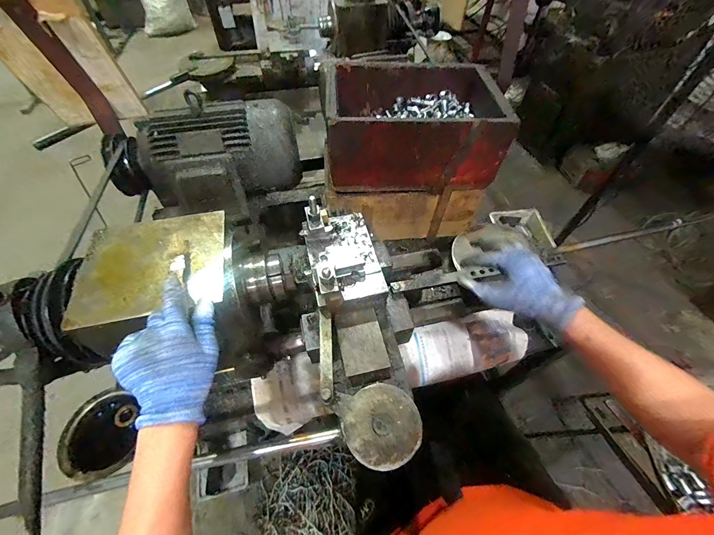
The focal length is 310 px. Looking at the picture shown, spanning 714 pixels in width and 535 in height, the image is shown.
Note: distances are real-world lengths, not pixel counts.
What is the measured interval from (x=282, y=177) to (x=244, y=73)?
70.4 cm

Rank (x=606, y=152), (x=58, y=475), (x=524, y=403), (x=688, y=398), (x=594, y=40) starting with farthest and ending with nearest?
(x=606, y=152), (x=594, y=40), (x=524, y=403), (x=58, y=475), (x=688, y=398)

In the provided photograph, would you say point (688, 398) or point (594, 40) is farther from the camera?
point (594, 40)

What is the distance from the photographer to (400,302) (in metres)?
0.536

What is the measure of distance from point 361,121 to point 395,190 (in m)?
0.169

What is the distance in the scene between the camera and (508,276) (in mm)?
387

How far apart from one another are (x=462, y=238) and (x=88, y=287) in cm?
61.1

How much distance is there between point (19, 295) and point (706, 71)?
1.804 m

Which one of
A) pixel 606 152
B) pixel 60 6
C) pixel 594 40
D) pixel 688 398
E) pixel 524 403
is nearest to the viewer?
pixel 688 398

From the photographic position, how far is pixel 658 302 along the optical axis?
4.724ft

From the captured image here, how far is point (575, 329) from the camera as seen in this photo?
0.365m

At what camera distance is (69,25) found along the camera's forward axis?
58.7 cm

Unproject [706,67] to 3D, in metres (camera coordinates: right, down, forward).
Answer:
(1.119, -0.640, 0.990)

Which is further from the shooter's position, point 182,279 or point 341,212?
point 341,212

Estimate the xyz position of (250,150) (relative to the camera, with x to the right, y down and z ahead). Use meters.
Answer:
(-0.209, -0.232, 0.612)

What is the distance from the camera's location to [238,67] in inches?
44.24

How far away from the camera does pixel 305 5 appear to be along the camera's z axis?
2.242m

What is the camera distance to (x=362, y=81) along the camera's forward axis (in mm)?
687

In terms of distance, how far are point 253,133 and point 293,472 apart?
1.070m

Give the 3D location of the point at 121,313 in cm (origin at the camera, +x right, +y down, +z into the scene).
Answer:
(-26.4, 5.1, 34.8)

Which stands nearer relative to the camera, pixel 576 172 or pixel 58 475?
pixel 58 475

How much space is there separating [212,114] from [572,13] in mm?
2219

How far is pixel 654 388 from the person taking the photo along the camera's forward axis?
0.340m
